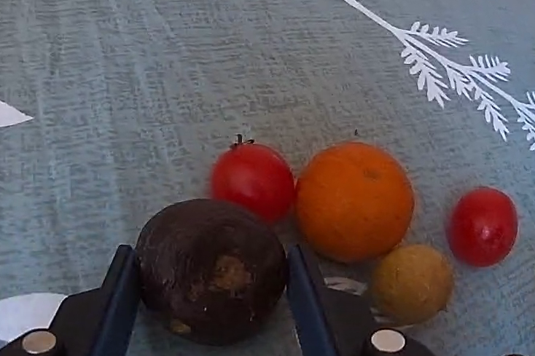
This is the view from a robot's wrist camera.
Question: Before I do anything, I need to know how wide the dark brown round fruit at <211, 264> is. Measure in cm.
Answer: approximately 3.9 cm

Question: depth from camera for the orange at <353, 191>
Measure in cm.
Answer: approximately 12.6 cm

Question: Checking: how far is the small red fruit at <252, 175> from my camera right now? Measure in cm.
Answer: approximately 13.4 cm

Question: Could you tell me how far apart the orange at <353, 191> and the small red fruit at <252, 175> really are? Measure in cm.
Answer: approximately 3.1 cm

